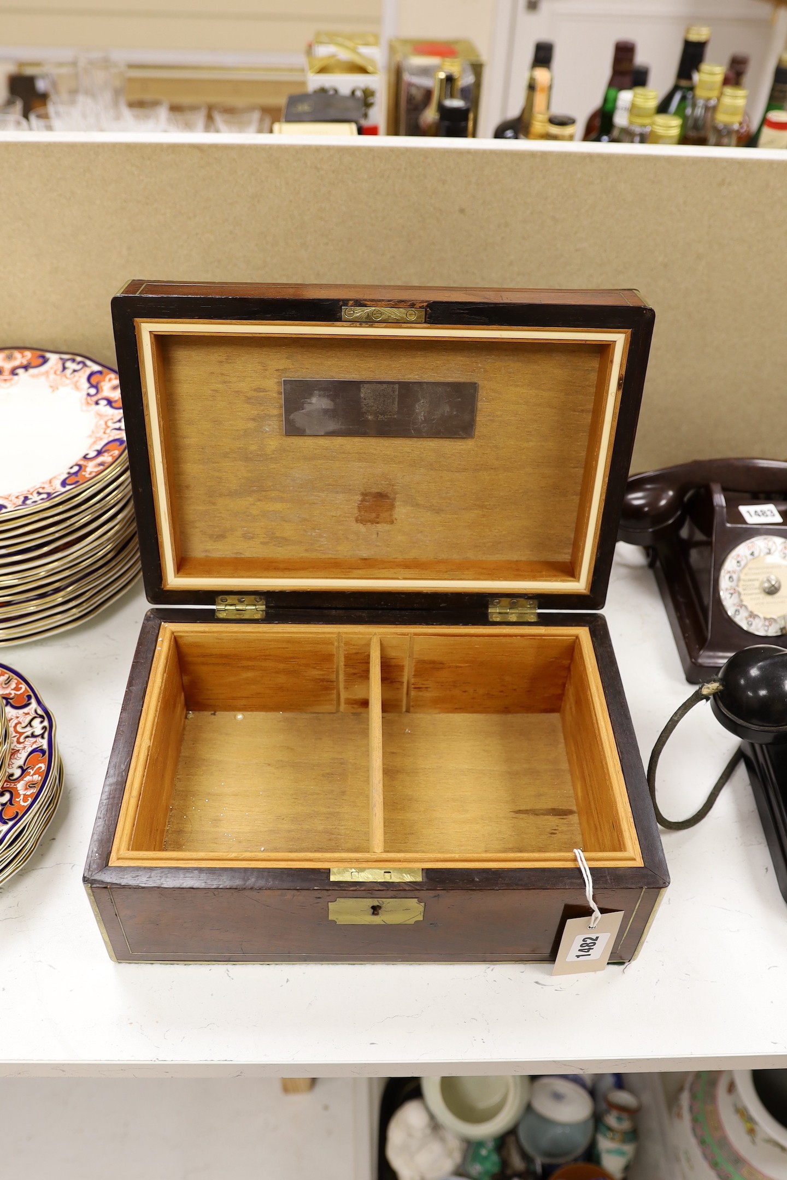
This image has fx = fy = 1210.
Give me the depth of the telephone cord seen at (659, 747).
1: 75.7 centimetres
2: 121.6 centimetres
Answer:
1
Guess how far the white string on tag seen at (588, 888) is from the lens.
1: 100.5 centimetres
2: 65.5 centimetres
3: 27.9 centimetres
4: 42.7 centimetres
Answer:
2
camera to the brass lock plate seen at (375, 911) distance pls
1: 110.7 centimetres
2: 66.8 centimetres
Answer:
2
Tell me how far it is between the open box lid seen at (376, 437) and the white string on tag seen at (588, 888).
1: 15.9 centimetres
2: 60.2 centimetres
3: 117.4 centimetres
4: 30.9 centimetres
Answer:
4
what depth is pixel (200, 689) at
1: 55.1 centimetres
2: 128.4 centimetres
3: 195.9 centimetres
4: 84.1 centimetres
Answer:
4
